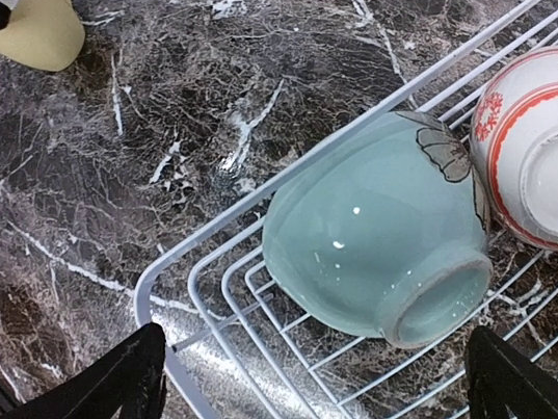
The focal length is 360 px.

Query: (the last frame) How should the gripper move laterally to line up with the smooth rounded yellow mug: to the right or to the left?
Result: Left.
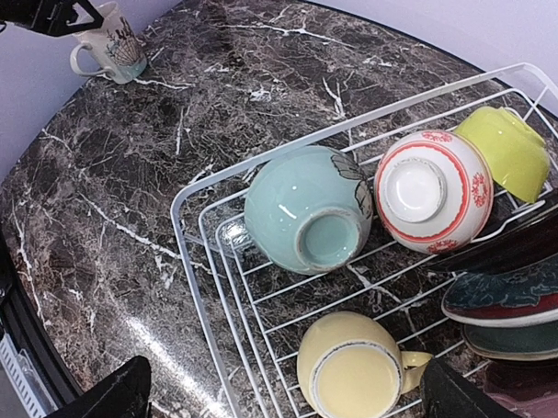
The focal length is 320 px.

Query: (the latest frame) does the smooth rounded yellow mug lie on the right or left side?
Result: Right.
